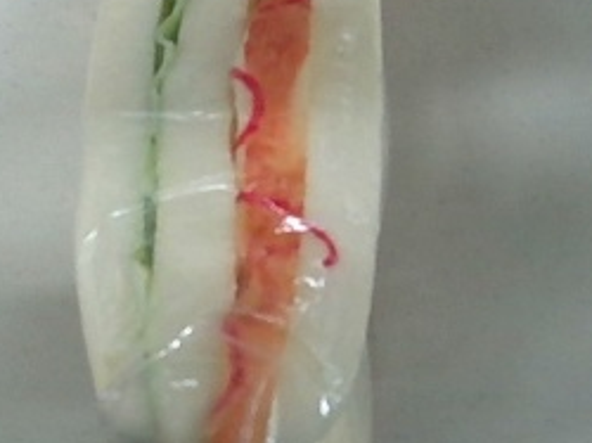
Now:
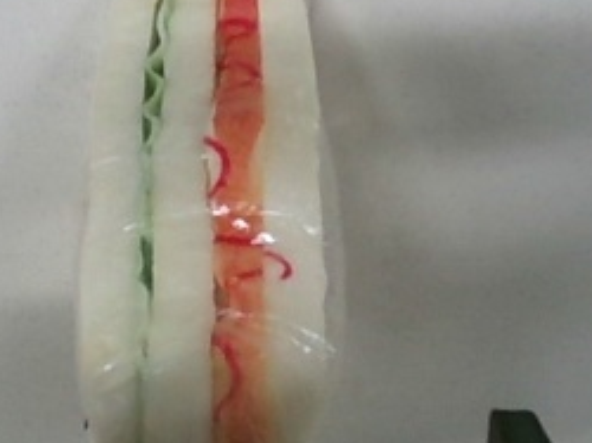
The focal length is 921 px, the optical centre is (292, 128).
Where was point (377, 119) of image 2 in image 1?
[435, 36]
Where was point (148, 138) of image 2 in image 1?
[159, 69]
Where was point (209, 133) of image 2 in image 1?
[239, 64]
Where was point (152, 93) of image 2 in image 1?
[170, 12]
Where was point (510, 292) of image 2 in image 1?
[586, 236]
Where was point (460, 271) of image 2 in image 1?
[529, 212]
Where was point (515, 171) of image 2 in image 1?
out of view
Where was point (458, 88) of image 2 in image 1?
out of view
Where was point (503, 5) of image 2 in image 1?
out of view
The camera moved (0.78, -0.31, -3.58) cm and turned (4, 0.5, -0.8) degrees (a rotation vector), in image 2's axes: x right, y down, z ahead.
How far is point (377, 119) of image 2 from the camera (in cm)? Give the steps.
In image 1: (435, 36)
Lens distortion: small
With the camera's turn undone = (435, 36) rotated by (-4, -0.5, 0.8) degrees = (427, 103)
Parallax in x = 427 - 377 = 50 px
Pixels from centre = 427 - 292 = 135 px
Depth = (focal length · move right - pixels from centre · move ahead) / parallax = (921 · 0.78 - 135 · (-3.58)) / 50 = (718.38 - (-483.3)) / 50 = 1201.68 / 50 = 24.0 cm
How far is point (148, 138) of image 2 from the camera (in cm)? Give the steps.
In image 1: (159, 69)
Lens distortion: small
With the camera's turn undone = (159, 69) rotated by (-4, -0.5, 0.8) degrees = (151, 131)
Parallax in y = 131 - 138 = -7 px, too small to triangulate
Depth ≈ 20.3 cm
